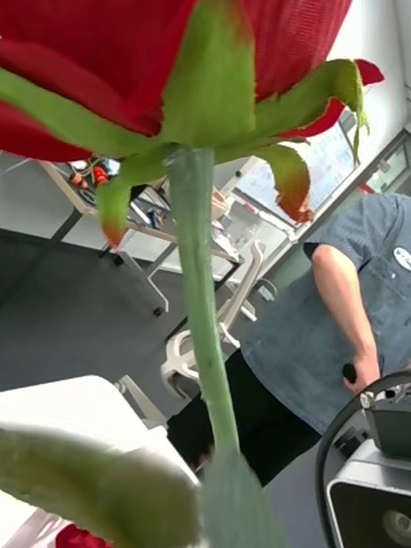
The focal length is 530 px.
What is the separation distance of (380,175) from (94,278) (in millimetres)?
3686

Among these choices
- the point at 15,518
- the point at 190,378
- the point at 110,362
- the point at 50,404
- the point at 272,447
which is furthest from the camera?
the point at 110,362

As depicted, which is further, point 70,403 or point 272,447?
point 272,447

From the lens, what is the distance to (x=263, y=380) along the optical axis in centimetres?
132.3

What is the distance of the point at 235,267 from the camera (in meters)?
3.181

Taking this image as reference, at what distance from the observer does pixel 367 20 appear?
3648mm

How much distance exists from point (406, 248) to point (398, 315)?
0.525 ft

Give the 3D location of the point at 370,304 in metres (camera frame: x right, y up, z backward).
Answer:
(0.388, -0.071, -1.231)

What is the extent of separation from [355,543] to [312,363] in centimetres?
112.7

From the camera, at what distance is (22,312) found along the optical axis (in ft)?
7.839

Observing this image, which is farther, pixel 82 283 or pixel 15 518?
pixel 82 283

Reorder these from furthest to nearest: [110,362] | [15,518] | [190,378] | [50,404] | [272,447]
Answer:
1. [110,362]
2. [190,378]
3. [272,447]
4. [50,404]
5. [15,518]

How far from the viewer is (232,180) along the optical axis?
3.437 meters

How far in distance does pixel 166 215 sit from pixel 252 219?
1558 mm

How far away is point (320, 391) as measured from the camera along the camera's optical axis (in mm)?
1283

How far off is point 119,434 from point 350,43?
363.2 centimetres

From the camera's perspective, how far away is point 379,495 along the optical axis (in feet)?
0.500

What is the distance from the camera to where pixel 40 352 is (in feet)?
7.402

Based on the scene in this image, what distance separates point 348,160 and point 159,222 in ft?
9.197

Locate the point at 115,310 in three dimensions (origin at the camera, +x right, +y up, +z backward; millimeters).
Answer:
(-523, -205, -3108)

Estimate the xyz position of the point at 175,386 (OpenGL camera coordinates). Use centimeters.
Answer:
(-10.9, -41.1, -198.2)

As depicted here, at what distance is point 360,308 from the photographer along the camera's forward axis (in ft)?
3.827
